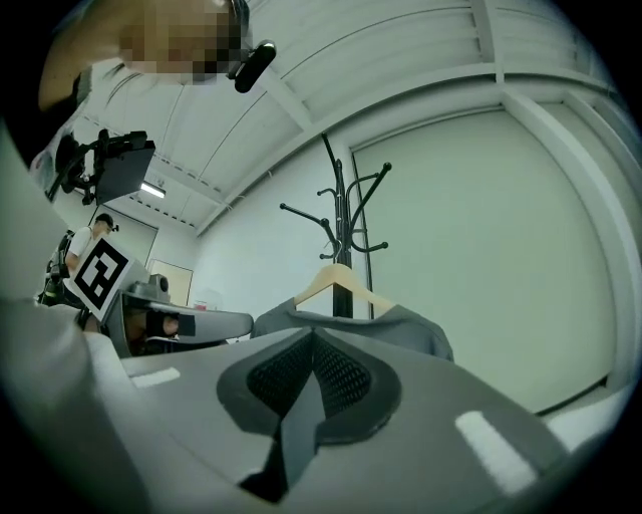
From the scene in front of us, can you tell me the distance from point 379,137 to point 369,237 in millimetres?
975

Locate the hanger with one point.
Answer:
(339, 278)

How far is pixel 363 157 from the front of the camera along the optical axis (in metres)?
1.163

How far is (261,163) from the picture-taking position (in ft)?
5.081

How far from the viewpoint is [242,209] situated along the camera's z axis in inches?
76.61

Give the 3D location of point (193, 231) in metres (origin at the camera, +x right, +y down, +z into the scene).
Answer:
(-3.094, -0.579, 3.028)

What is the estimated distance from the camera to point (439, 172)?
2.482ft

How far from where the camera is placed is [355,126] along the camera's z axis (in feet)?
3.540

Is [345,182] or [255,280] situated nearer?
[345,182]

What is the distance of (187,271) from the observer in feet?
8.769

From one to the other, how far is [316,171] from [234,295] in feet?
4.804

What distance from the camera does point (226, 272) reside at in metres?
1.694

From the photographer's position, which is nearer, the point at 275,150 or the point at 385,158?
the point at 385,158

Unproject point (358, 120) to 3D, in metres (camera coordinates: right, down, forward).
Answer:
(0.343, -1.207, 1.078)

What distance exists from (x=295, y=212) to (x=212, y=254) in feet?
8.061

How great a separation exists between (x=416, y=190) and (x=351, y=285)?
0.880 metres

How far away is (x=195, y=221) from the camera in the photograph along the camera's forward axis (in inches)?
113.09

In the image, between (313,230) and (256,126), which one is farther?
(256,126)
